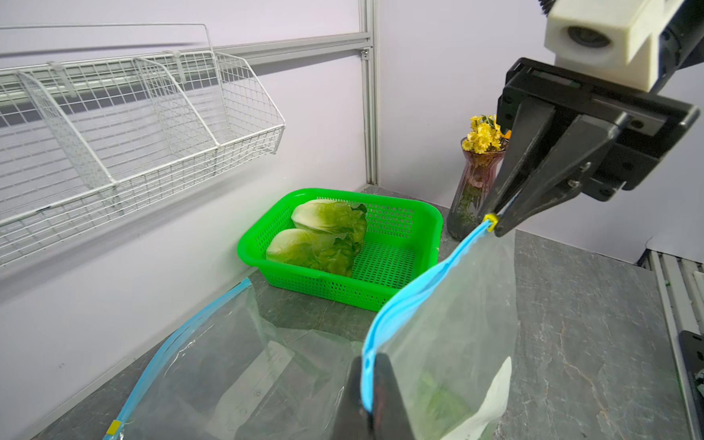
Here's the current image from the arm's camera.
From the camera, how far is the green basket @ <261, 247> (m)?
0.559 meters from the camera.
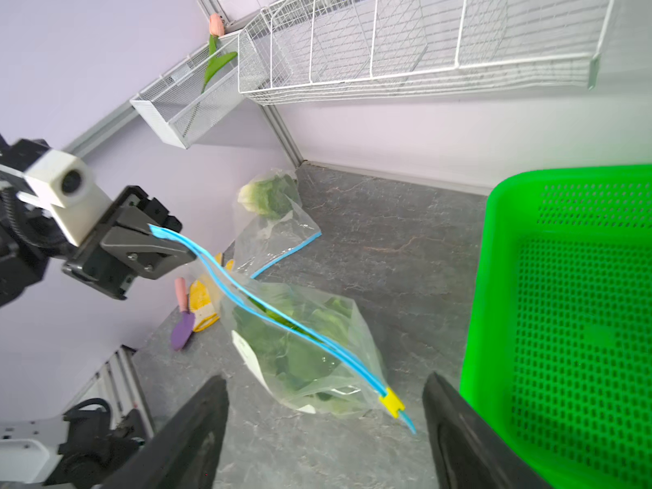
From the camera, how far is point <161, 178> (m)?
0.684 meters from the camera.
